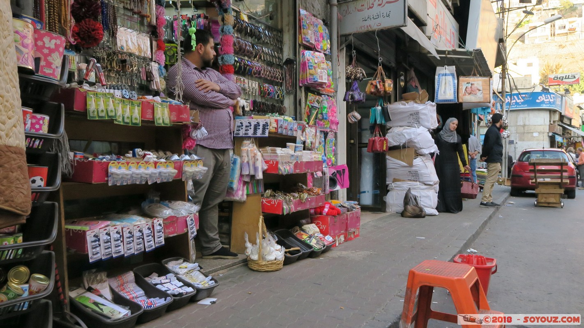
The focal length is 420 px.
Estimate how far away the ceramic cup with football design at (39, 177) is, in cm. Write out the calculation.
Endpoints: (35, 165), (35, 187)
Actual size ≈ 11.7 cm
Size in the image = 187 - 165 = 22 px
Distance from the camera = focal length × actual size / size in the image = 420 × 11.7 / 22 = 223.4 cm
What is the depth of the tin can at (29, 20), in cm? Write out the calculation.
Endpoints: (14, 15), (43, 26)
Actual size ≈ 15.9 cm
Size in the image = √((43 - 14)² + (26 - 15)²) = 31 px
Distance from the camera = focal length × actual size / size in the image = 420 × 15.9 / 31 = 215.4 cm
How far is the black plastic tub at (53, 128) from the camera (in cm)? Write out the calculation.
Endpoints: (44, 101), (44, 151)
Actual size ≈ 27.2 cm
Size in the image = 151 - 101 = 50 px
Distance from the camera = focal length × actual size / size in the image = 420 × 27.2 / 50 = 228.5 cm
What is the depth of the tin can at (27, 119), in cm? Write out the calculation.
Endpoints: (27, 107), (27, 131)
Actual size ≈ 11.9 cm
Size in the image = 131 - 107 = 24 px
Distance from the camera = focal length × actual size / size in the image = 420 × 11.9 / 24 = 208.2 cm
